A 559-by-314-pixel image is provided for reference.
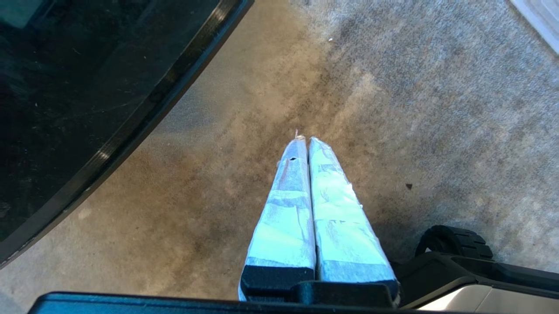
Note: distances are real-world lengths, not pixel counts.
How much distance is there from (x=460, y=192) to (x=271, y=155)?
1.271ft

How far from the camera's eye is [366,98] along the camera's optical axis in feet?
1.757

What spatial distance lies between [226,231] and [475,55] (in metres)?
0.588

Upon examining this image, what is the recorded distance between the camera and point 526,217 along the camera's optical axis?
1.881 ft

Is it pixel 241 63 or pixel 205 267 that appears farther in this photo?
pixel 205 267

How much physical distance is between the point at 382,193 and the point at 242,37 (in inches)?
15.86

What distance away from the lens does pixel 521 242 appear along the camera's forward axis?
581 mm

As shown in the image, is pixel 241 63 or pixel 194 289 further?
pixel 194 289

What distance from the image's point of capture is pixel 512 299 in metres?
0.317

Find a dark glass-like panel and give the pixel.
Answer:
(78, 96)

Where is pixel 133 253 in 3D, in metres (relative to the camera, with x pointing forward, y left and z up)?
(0.569, 0.293, -0.183)

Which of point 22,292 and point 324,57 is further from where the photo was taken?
point 22,292

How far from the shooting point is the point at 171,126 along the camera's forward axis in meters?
0.537

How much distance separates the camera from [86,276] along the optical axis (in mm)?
574

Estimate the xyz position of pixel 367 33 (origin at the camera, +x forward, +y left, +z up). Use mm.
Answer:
(519, -164, 238)

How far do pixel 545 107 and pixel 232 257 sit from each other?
2.234 feet

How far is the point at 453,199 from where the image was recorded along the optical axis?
1.857 ft

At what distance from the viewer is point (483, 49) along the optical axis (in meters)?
0.525
